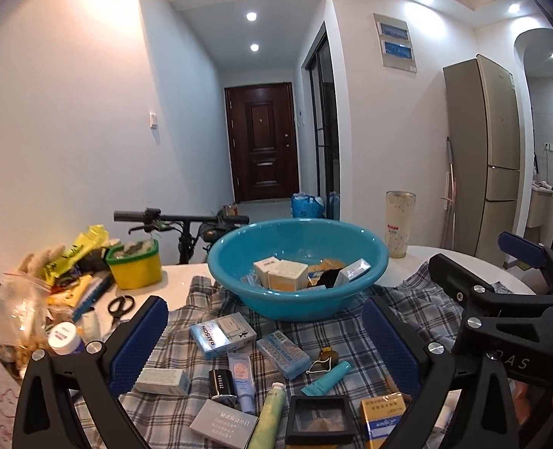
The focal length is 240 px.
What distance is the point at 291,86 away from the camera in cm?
366.8

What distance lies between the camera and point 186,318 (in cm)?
38.5

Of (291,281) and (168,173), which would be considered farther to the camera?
(168,173)

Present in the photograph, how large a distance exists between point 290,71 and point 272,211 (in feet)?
8.305

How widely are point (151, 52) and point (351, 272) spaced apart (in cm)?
159.5

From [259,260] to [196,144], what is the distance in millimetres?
1873

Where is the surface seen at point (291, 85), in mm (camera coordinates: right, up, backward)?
(300, 2479, -3658)

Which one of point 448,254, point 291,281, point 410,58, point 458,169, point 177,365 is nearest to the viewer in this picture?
point 177,365

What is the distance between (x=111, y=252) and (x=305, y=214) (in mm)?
2502

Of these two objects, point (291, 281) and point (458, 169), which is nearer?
point (291, 281)

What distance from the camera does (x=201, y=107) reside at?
7.326ft

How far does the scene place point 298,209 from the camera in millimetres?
2894

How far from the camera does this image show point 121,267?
45.0 cm

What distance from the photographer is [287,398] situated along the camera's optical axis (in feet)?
0.772

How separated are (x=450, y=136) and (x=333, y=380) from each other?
2.066 m

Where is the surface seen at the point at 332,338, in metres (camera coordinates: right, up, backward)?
(0.091, -0.180, -0.336)

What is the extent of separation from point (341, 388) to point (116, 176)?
1.071 metres

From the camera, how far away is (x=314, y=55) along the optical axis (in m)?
2.274

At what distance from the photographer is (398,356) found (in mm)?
70

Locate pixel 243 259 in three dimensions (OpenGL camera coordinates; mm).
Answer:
(-75, -79, -522)

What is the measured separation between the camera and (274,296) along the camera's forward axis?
0.988 ft

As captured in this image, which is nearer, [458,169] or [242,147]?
[458,169]

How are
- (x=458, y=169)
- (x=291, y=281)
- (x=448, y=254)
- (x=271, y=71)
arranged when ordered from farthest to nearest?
(x=271, y=71) → (x=458, y=169) → (x=448, y=254) → (x=291, y=281)
